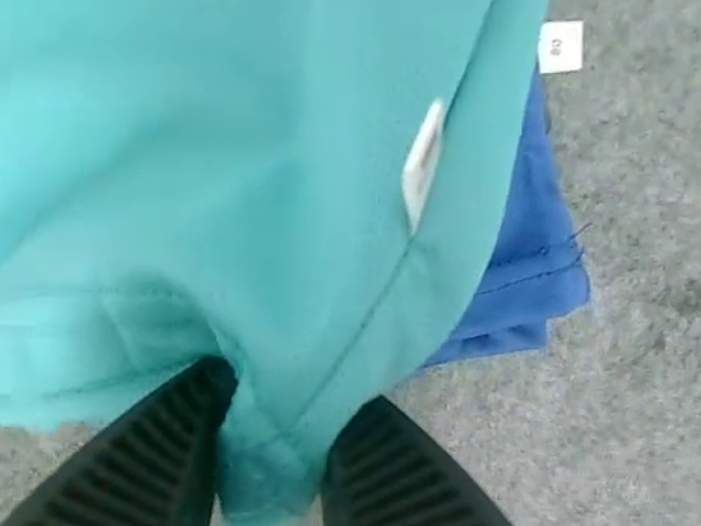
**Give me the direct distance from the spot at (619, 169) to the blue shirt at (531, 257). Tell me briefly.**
roughly 0.071 m

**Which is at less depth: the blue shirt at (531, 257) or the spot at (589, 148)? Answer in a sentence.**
The blue shirt at (531, 257) is the nearer one.

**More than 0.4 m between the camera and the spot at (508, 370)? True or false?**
false

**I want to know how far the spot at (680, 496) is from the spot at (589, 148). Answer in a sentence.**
I get 0.132 m.

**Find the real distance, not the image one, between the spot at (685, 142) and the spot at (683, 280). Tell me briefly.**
Approximately 0.049 m.

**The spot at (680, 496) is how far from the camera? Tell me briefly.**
0.260 m, roughly.

